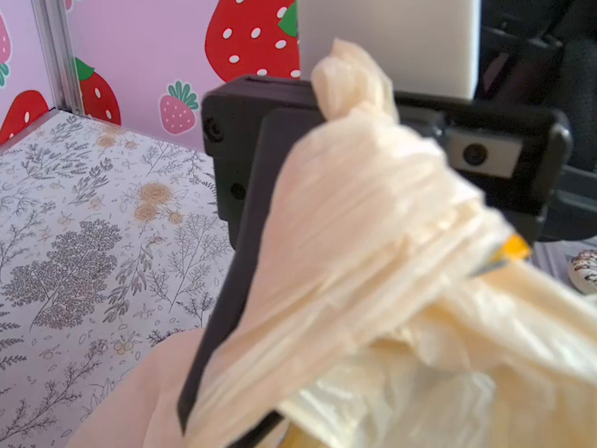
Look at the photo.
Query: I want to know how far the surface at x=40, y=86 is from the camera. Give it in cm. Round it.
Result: 64 cm
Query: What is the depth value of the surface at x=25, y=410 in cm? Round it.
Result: 32 cm
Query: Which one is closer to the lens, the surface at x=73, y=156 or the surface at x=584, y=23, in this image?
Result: the surface at x=584, y=23
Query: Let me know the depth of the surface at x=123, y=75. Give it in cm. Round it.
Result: 67 cm
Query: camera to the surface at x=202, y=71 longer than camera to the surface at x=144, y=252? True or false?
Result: true
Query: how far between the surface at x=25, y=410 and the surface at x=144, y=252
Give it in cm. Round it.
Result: 20 cm
